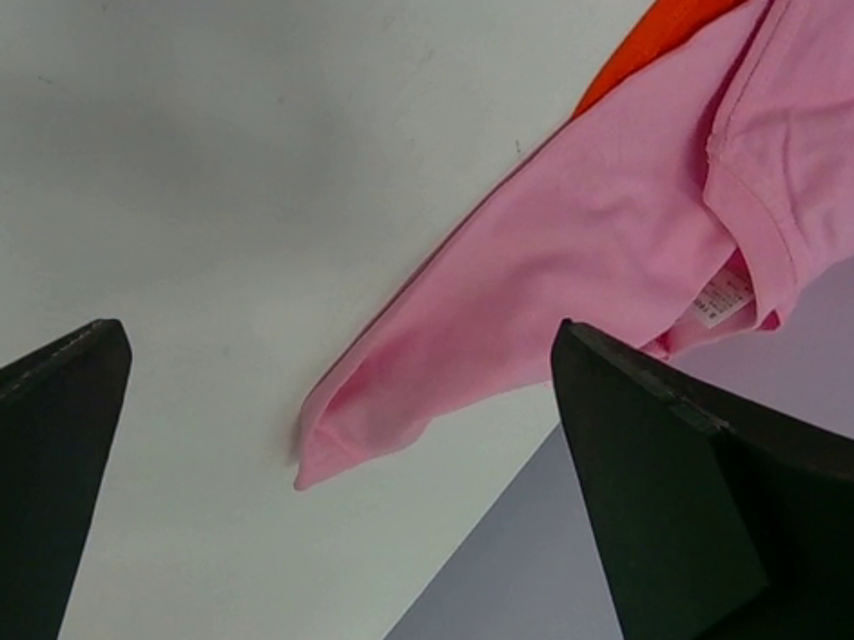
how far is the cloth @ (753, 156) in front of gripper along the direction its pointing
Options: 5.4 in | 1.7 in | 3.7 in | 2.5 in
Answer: 5.4 in
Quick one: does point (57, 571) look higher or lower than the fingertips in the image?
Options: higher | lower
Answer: lower
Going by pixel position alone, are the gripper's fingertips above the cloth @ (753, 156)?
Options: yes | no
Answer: no
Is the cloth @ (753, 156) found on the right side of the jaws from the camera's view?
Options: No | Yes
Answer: Yes
